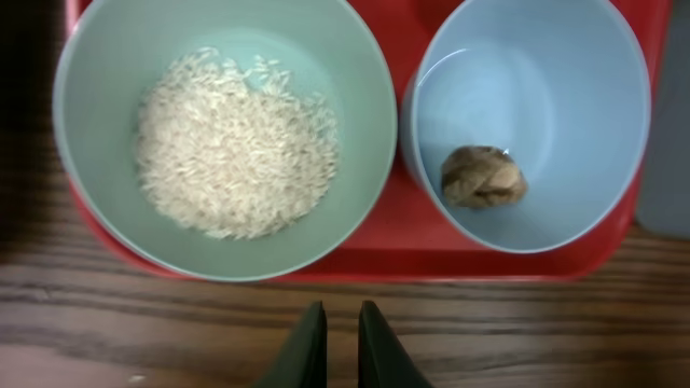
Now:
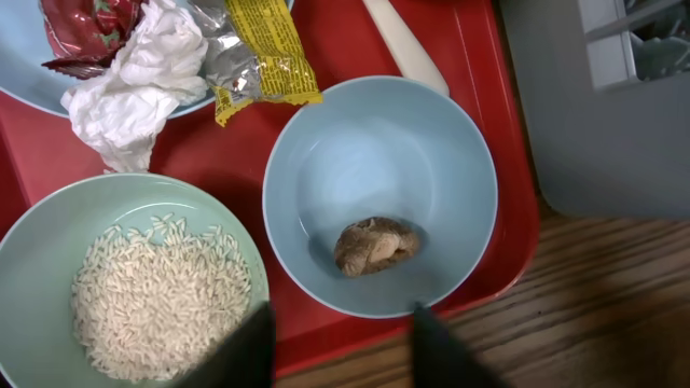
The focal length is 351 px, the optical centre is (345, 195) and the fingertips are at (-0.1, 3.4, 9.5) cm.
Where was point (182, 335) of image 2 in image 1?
[252, 194]
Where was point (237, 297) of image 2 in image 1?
[318, 179]
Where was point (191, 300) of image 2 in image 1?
[274, 160]
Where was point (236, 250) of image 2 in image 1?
[332, 129]
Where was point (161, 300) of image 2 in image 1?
[242, 146]
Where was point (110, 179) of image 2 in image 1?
out of view
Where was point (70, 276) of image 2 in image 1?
[143, 83]
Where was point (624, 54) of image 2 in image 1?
out of view
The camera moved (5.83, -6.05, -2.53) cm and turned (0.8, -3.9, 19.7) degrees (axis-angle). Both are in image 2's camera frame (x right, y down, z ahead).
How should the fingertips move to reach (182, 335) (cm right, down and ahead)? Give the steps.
Same point in image 1: (252, 194)
Lens distortion: small
With the camera's turn undone = (252, 194) rotated by (-0.8, 3.9, -19.7) degrees = (282, 226)
Shift in y = 226 - 335 = -109 px
Pixels from centre = 226 - 195 = 31 px
Depth = (focal length · move down - pixels from centre · move ahead) / shift = (351 · (-6.05) - 31 · (-2.53)) / (-109) = (-2123.55 - (-78.43)) / (-109) = -2045.12 / (-109) = 18.8 cm
Right of the camera = (x - centre x) · depth / focal length = (182 - 345) · 18.8 / 351 = -8.7 cm
Down from the camera = (y - centre y) · depth / focal length = (335 - 195) · 18.8 / 351 = 7.5 cm
Offset = (right, down, depth) - fingertips = (-8.7, 7.5, 18.8) - (-0.1, 3.4, 9.5) = (-8.6, 4.1, 9.3) cm
Between the fingers? no
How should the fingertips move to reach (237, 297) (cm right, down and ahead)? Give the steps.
Same point in image 1: (318, 179)
Lens distortion: small
With the camera's turn undone = (318, 179) rotated by (-0.8, 3.9, -19.7) degrees = (339, 190)
Shift in y = 190 - 297 = -107 px
Pixels from centre = 190 - 195 = -5 px
Depth = (focal length · move down - pixels from centre · move ahead) / shift = (351 · (-6.05) - (-5) · (-2.53)) / (-107) = (-2123.55 - 12.65) / (-107) = -2136.2 / (-107) = 20.0 cm
Right of the camera = (x - centre x) · depth / focal length = (237 - 345) · 20.0 / 351 = -6.2 cm
Down from the camera = (y - centre y) · depth / focal length = (297 - 195) · 20.0 / 351 = 5.8 cm
Offset = (right, down, depth) - fingertips = (-6.2, 5.8, 20.0) - (-0.1, 3.4, 9.5) = (-6.1, 2.4, 10.5) cm
Between the fingers? no
